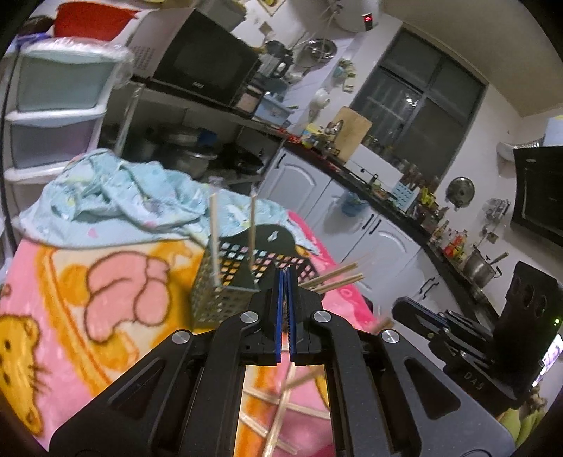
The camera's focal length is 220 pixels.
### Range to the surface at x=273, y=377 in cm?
26.2 cm

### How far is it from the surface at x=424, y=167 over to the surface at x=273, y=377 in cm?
213.3 cm

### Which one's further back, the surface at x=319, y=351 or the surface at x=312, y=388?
the surface at x=312, y=388

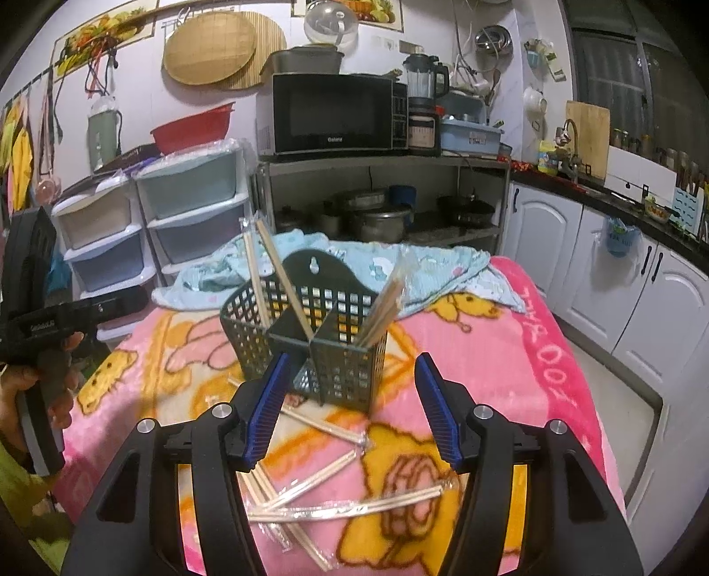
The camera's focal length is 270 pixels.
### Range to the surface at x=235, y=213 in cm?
77.3 cm

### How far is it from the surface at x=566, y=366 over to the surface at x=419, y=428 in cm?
25.4 cm

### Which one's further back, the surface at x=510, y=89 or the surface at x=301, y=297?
the surface at x=510, y=89

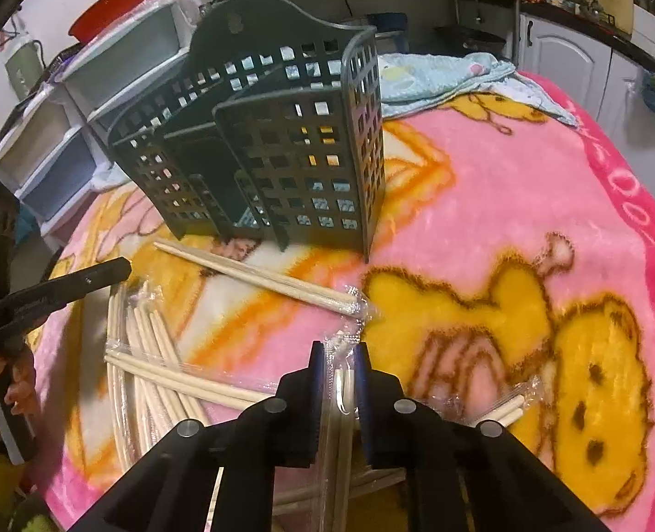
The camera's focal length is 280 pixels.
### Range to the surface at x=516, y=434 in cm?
9.7 cm

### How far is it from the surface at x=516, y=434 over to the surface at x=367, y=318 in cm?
10.3 cm

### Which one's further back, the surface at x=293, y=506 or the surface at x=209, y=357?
the surface at x=209, y=357

